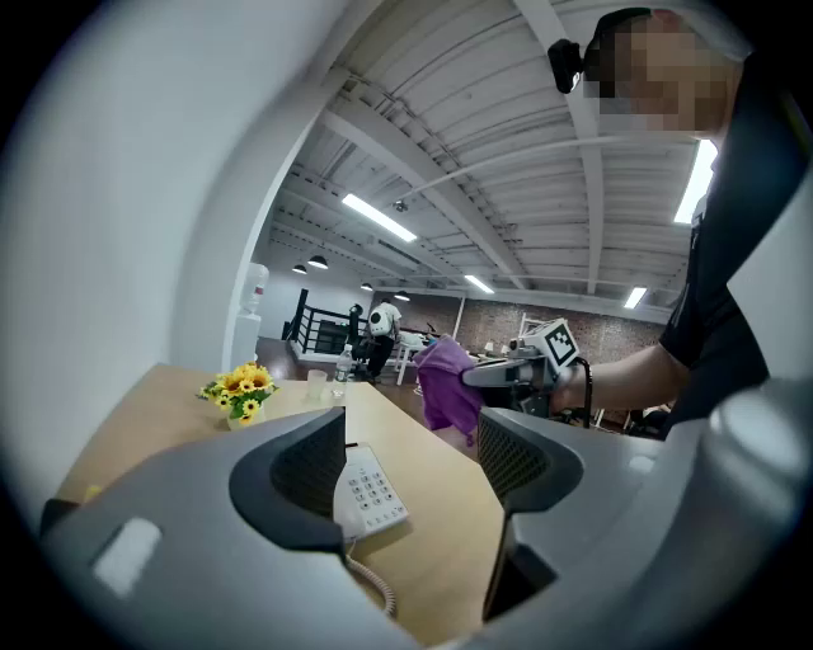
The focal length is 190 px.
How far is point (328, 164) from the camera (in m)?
2.180
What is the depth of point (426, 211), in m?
2.956
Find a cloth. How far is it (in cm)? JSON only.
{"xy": [445, 389], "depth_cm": 27.3}
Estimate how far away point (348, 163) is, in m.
2.135
